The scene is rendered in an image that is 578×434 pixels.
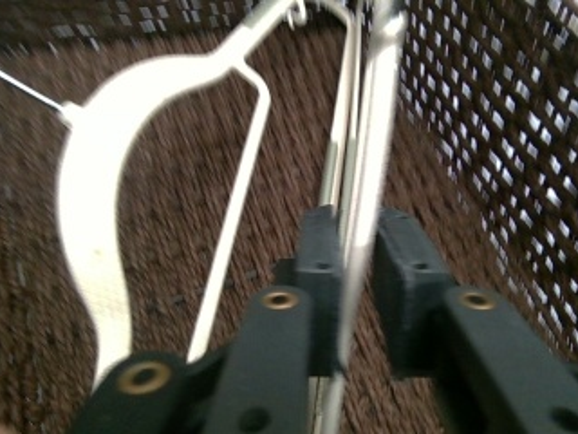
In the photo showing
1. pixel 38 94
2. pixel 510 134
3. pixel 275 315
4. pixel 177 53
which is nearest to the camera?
pixel 275 315

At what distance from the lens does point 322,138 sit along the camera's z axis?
254mm

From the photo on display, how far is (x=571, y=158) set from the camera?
0.179 m

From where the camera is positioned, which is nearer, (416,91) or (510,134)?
(510,134)

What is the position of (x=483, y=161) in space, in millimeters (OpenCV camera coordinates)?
(118, -33, 230)

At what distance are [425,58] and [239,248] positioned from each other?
0.172 m

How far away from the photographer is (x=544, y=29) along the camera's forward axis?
0.175 meters

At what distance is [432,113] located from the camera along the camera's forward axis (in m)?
0.260

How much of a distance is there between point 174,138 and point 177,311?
0.335 ft

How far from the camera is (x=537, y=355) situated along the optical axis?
5.5cm

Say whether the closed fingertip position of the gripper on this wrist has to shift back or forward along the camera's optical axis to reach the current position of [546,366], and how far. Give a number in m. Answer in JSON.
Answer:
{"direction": "back", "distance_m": 0.060}

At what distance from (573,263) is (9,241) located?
0.279 m

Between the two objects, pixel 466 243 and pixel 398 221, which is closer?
pixel 398 221

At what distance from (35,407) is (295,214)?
14.8 centimetres

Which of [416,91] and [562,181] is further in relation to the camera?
[416,91]

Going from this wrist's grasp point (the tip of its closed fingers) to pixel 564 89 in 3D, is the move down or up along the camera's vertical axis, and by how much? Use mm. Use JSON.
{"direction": "up", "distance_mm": 67}

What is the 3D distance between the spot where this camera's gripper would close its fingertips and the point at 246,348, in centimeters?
5.8

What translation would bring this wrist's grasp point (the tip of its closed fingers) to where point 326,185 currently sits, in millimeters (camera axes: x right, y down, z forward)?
(6, -27, 125)

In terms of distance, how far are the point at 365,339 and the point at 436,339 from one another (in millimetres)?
131

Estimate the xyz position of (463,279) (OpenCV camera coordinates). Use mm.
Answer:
(101, 36, 221)

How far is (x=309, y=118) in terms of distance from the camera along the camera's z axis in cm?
26.0

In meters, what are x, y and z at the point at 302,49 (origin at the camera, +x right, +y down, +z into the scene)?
(0.010, -0.123, 0.288)

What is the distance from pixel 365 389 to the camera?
188mm

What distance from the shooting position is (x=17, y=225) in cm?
19.7

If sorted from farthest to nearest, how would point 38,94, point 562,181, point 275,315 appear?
point 38,94
point 562,181
point 275,315

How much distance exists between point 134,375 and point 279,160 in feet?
0.631

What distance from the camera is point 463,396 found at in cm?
6.4
